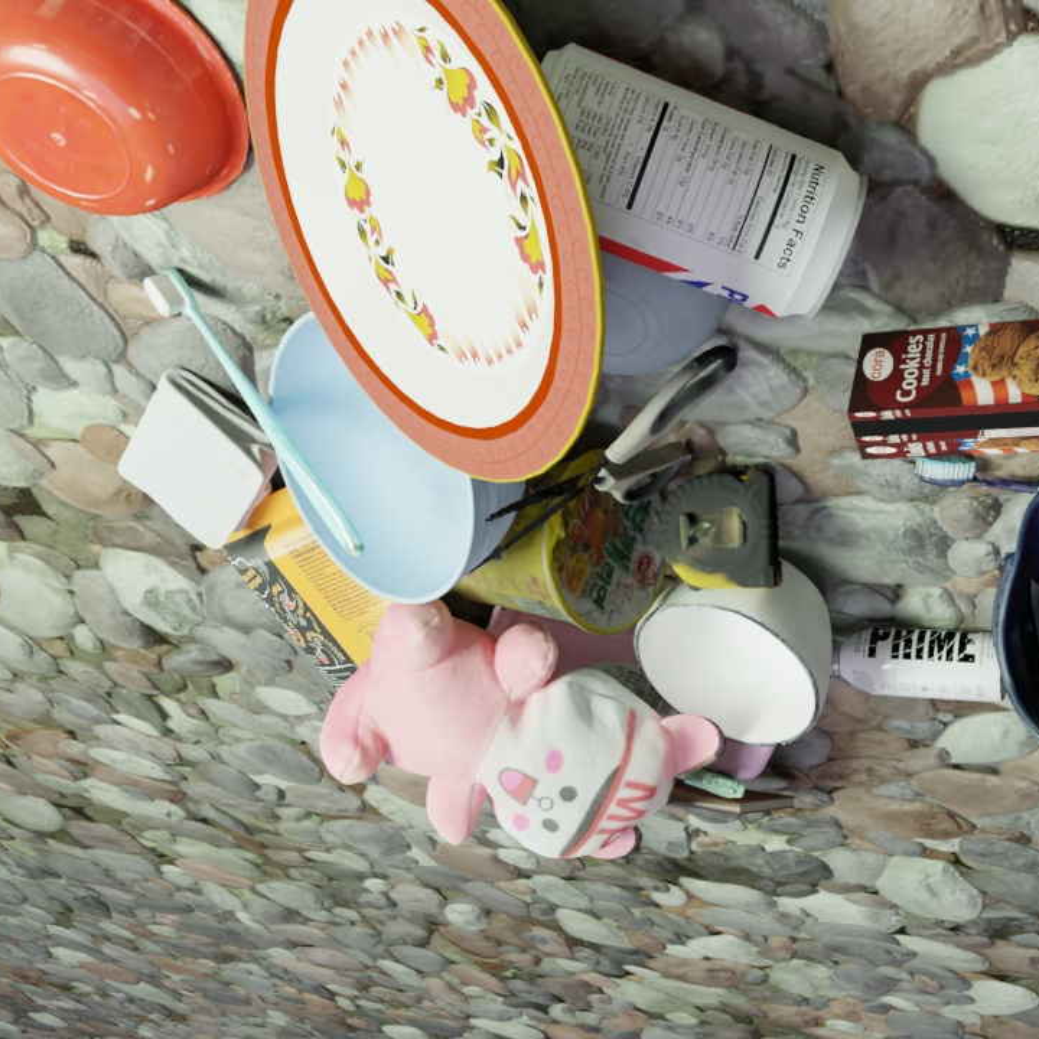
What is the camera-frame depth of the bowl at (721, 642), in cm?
77.1
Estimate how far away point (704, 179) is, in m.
0.49
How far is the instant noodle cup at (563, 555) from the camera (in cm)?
73.2
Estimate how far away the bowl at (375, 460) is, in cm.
66.9
